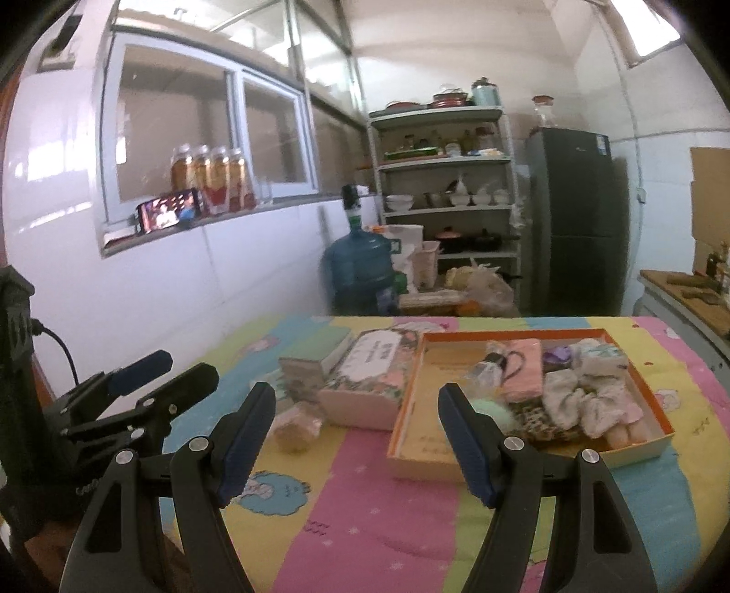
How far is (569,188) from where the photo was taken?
1303 mm

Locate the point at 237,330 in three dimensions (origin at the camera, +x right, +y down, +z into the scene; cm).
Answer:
(-29.5, 4.3, 63.6)

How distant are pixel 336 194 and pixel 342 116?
30.44 inches

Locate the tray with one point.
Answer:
[657,408]

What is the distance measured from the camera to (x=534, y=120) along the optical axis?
154.5 centimetres

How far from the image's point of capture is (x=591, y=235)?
1362 mm

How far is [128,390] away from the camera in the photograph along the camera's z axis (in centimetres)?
15.1

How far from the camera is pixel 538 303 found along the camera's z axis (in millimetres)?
1822

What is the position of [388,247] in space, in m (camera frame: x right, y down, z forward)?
(0.116, -0.257, 1.095)

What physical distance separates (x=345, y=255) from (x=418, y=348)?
2.568 ft

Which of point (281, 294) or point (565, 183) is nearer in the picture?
point (281, 294)

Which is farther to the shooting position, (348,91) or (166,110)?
(348,91)

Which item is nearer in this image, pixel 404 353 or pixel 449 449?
pixel 449 449

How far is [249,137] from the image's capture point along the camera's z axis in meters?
0.801

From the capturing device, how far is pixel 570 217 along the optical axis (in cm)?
137.8

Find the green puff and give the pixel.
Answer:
(491, 408)

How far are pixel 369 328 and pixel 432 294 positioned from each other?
2.178 ft

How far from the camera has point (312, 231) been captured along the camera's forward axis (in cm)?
104.6

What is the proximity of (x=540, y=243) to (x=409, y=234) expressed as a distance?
43.72 inches
